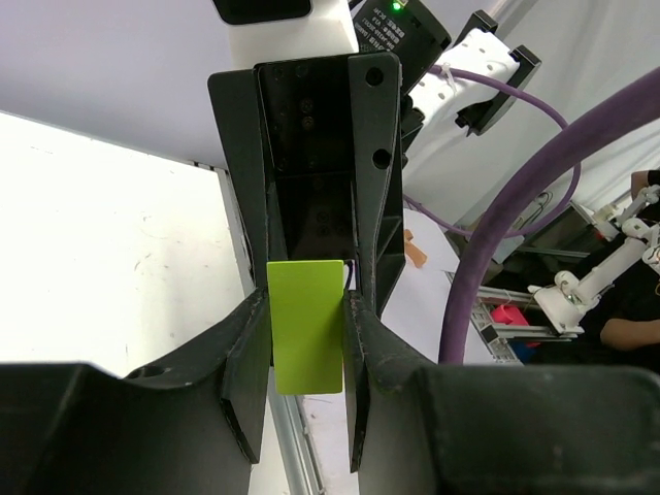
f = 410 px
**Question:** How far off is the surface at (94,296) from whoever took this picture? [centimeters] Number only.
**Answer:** 43.6

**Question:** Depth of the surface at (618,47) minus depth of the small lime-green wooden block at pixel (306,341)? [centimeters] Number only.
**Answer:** 75.3

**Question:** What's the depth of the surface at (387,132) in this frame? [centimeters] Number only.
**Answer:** 16.7

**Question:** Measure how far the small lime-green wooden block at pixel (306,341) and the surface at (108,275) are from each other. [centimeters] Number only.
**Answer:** 40.0

